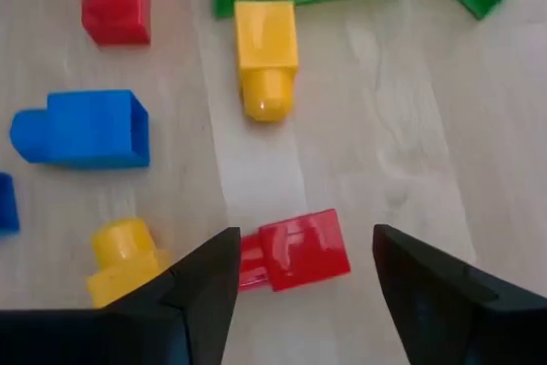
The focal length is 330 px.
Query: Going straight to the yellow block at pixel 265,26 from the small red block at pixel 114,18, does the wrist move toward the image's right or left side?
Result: right
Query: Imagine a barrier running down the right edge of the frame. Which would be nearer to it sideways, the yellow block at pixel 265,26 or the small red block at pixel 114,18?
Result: the yellow block
